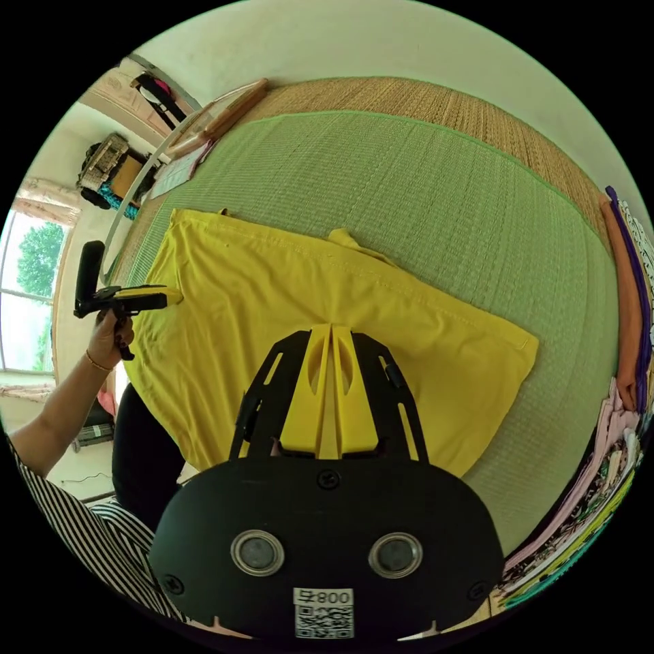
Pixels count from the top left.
- the spot at pixel <505, 338> depth value: 18.6 centimetres.
- the spot at pixel <386, 308> z-depth: 22.9 centimetres.
- the spot at pixel <201, 435> depth from viewpoint: 30.1 centimetres.
- d(the spot at pixel <465, 471>, the spot at pixel <505, 338>): 18.5 centimetres.
- which nearer the spot at pixel <370, 229> or the spot at pixel <444, 462>: The spot at pixel <444, 462>.
- sensor-to-spot at pixel <387, 313> distance: 22.8 centimetres.
- range to the spot at pixel <465, 471>: 18.5 centimetres.
